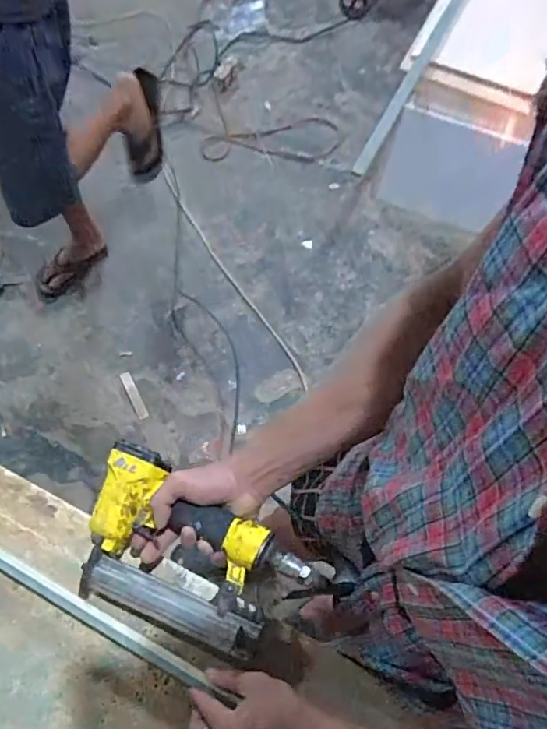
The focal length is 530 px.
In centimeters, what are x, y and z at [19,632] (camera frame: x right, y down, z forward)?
(-29.0, 30.3, 50.3)

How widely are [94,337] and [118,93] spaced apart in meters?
0.628

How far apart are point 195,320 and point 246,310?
0.168 m

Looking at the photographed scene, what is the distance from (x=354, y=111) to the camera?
223.5cm

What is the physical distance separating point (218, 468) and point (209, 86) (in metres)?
1.981

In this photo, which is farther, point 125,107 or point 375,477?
point 125,107

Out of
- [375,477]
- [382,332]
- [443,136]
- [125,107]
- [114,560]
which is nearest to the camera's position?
[375,477]

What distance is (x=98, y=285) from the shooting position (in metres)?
1.781

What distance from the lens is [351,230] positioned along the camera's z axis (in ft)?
6.450

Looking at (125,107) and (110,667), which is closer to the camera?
(110,667)

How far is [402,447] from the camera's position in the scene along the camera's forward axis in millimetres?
402

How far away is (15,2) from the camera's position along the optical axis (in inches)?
40.64

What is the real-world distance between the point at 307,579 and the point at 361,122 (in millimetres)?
2004

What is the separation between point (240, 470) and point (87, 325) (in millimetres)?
1339

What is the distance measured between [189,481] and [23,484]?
0.768 ft

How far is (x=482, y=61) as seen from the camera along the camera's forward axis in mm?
1881

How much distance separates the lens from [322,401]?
49.8 cm

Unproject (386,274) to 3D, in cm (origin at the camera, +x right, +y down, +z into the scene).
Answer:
(33.2, -22.2, 187.3)

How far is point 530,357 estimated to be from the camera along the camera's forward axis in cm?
26.3

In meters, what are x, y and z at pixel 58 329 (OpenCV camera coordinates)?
(-0.698, -0.073, 1.693)

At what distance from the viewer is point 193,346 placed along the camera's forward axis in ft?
5.521

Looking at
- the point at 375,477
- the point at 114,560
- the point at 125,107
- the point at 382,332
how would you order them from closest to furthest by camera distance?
the point at 375,477 < the point at 382,332 < the point at 114,560 < the point at 125,107
